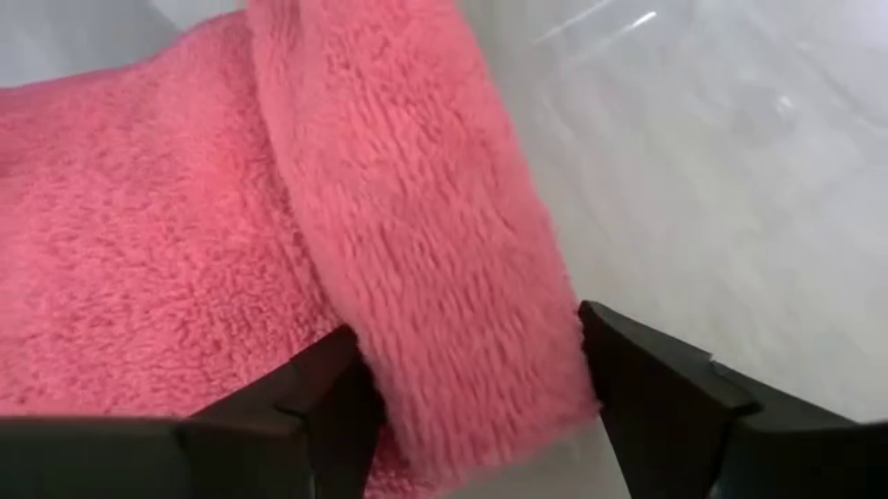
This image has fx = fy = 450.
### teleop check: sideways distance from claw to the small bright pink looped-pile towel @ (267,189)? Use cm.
5.6 cm to the left.

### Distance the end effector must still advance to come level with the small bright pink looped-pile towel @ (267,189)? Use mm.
About 15 mm.

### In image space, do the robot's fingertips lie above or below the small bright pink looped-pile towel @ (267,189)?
Below.

